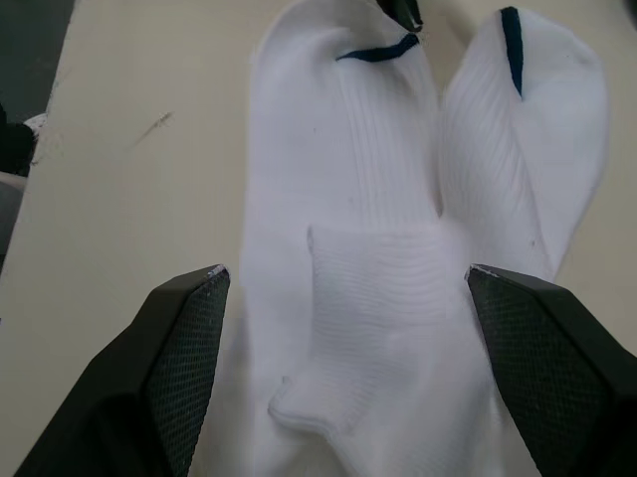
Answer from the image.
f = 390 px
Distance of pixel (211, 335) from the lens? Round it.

The estimated depth of pixel (211, 335) from the camera is 3 inches.

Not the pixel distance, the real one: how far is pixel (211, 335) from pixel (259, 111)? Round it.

Pixel (211, 335) and pixel (259, 111) sit about 4 inches from each other.

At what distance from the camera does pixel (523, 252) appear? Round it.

Relative to the camera, pixel (523, 252) sits at a depth of 4 inches.

